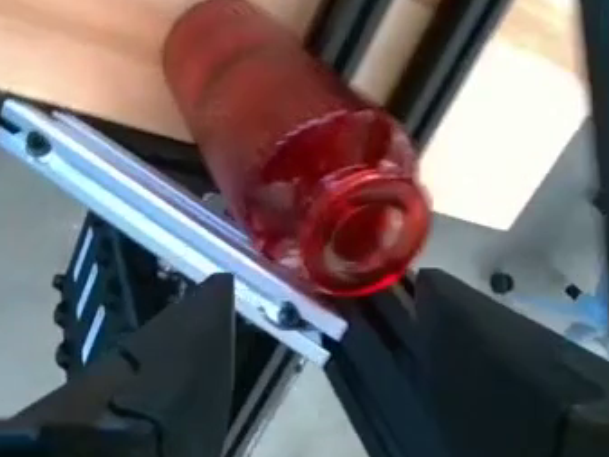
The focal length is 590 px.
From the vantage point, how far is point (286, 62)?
173mm

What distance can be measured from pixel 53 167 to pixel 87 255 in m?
0.213

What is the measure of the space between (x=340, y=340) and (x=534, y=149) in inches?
8.37

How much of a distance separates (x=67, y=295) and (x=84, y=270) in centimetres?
4.2

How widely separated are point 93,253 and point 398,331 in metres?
0.296

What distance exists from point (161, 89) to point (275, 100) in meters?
0.099

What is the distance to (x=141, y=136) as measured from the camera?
247mm

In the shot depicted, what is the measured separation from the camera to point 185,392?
0.219 feet

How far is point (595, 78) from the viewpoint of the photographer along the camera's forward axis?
5.07 inches

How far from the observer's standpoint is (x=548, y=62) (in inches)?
12.25

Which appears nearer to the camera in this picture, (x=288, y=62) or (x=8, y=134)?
(x=288, y=62)

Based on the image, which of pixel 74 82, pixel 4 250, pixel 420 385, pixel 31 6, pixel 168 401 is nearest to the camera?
pixel 168 401

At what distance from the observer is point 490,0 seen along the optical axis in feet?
0.834

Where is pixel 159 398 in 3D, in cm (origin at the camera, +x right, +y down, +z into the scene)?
(-1.5, 1.8, 6.2)

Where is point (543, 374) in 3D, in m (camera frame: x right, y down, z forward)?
(0.027, 0.017, 0.069)

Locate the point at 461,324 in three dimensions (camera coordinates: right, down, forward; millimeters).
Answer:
(22, 14, 86)

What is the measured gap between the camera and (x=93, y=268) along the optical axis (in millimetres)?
404

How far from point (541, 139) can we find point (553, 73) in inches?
1.62

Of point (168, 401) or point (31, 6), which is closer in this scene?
point (168, 401)

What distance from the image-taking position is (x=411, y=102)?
27.0 cm

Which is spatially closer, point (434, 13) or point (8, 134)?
point (8, 134)

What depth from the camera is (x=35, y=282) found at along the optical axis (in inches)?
49.88

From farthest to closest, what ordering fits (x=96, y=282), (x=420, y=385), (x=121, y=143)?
(x=96, y=282) → (x=121, y=143) → (x=420, y=385)
